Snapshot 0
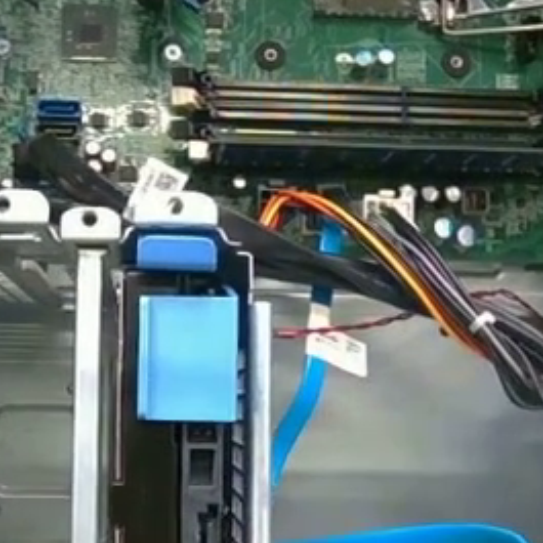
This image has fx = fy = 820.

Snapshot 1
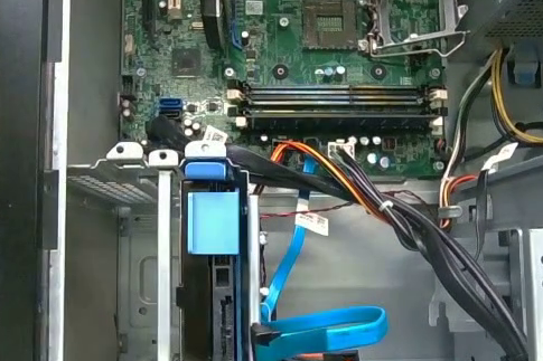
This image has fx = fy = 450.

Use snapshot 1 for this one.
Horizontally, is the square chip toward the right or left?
Left.
